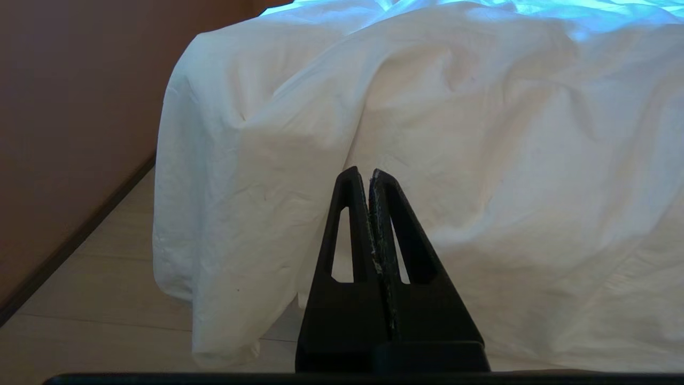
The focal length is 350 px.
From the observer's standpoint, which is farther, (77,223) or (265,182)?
(77,223)

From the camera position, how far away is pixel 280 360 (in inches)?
30.20

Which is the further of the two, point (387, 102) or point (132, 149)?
point (132, 149)

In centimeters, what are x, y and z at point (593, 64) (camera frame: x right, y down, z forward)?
(30.6, -15.9, 41.9)

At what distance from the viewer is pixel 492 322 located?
13.66 inches

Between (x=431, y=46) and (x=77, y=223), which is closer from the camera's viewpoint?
(x=431, y=46)

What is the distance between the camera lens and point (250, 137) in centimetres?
28.4

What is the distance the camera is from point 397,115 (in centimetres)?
29.0

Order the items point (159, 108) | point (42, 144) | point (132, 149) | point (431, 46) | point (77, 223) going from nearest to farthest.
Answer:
1. point (431, 46)
2. point (42, 144)
3. point (77, 223)
4. point (132, 149)
5. point (159, 108)

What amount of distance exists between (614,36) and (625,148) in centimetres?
28.1

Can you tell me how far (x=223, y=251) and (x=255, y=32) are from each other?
22.8 centimetres

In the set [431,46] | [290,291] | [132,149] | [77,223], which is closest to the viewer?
[431,46]

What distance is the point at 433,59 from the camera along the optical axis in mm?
315

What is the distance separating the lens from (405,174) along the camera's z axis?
11.59 inches

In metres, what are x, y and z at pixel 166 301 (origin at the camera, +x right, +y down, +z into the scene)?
(-0.456, 0.274, 0.889)

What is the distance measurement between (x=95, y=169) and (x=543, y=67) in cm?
122.1

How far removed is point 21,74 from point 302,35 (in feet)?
2.92

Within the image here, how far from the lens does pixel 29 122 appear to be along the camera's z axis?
0.87 metres

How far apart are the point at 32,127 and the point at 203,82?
0.87 meters

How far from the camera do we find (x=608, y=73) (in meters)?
0.40

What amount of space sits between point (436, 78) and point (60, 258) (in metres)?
1.13

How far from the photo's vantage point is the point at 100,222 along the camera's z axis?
3.594 feet

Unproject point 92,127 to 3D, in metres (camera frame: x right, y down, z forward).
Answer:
(-0.772, -0.208, 1.055)
